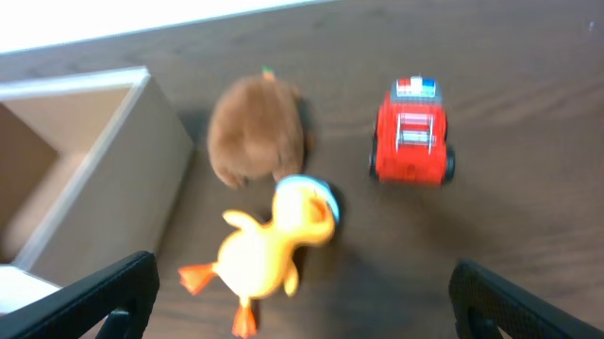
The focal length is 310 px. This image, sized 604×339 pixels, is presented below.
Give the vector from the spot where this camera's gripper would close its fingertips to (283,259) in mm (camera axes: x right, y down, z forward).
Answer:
(-11, 30, 123)

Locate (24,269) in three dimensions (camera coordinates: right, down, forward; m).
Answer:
(-0.147, 0.054, 0.162)

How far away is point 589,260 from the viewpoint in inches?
8.36

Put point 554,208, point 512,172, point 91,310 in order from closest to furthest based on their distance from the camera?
point 91,310 < point 554,208 < point 512,172

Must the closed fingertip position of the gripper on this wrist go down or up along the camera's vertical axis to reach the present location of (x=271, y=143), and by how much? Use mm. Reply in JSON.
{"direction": "up", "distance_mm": 56}

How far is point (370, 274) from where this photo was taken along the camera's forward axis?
23.2 cm

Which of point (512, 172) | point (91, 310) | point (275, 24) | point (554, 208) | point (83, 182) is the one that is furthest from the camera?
point (275, 24)

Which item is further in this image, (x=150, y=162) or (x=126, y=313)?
(x=150, y=162)

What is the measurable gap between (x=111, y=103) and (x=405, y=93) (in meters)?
0.28

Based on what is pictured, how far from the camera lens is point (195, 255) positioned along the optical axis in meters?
0.27

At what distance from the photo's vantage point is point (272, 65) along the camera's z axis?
1.429ft

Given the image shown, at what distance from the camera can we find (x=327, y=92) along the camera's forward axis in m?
0.38

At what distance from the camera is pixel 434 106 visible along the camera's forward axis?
24.3 centimetres

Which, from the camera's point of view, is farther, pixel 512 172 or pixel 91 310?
pixel 512 172

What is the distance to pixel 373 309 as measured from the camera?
0.712 ft

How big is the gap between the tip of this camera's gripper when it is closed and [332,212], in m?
0.14

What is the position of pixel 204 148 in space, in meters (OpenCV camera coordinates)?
(-0.109, -0.023, 0.351)

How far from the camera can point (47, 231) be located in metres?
0.17

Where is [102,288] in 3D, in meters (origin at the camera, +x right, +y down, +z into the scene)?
(-0.047, 0.029, 0.073)

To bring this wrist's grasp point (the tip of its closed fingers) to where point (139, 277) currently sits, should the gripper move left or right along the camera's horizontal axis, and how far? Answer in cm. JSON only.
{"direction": "left", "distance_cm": 4.5}

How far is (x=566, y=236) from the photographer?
8.84 inches

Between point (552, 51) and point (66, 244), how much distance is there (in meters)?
0.50

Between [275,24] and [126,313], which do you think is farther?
[275,24]

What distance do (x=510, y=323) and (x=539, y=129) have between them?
0.962ft

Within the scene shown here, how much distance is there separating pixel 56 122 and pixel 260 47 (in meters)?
0.28

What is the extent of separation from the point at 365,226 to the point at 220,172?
141 millimetres

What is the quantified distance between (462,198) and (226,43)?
0.42m
